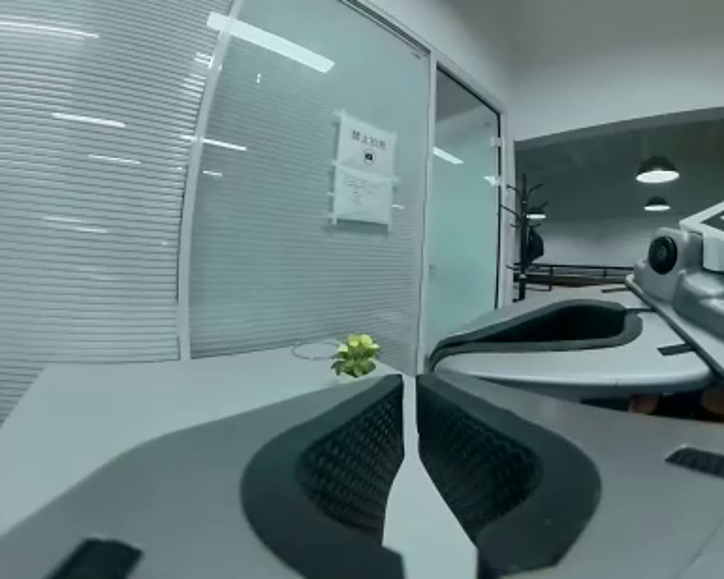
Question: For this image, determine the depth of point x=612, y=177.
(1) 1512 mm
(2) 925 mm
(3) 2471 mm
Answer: (3)

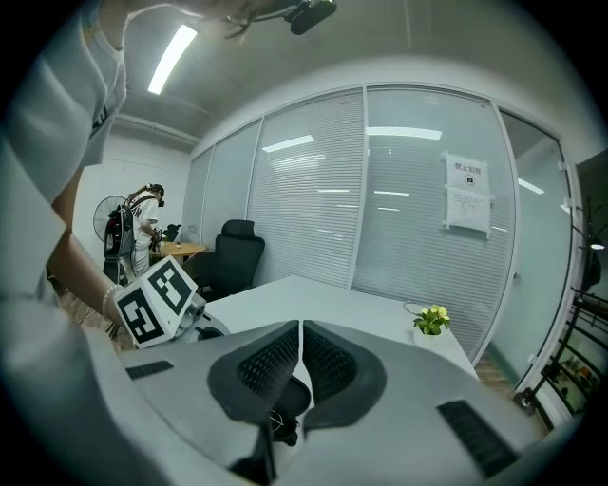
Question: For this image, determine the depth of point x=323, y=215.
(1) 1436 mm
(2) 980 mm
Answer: (2)

